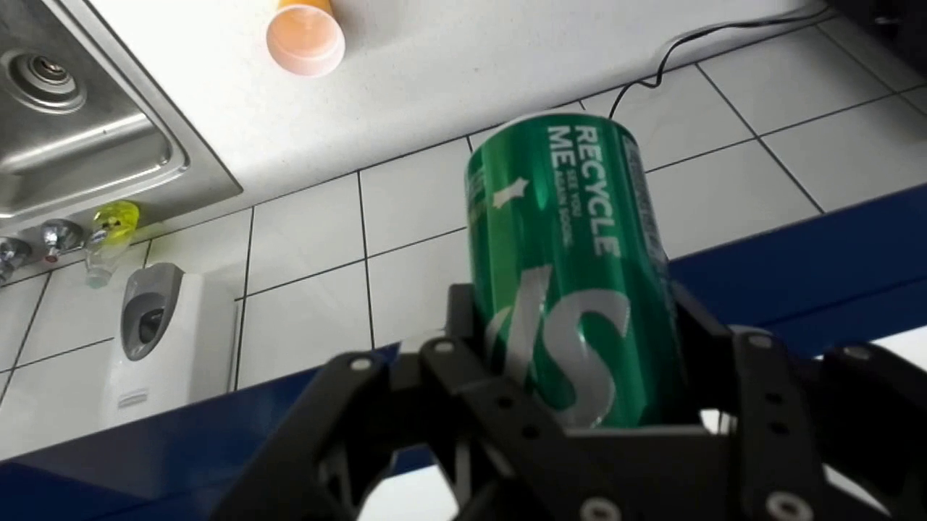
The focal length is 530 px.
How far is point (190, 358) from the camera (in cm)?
67.6
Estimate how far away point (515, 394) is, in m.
0.098
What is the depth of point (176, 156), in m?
0.847
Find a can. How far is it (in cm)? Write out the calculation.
Pixel: (557, 216)
Edges: (476, 293), (667, 258)
Size in the image = √((667 - 476)² + (293 - 258)²) = 194 px
Actual size ≈ 5.2 cm
Distance = focal length × actual size / size in the image = 530 × 5.2 / 194 = 14.2 cm
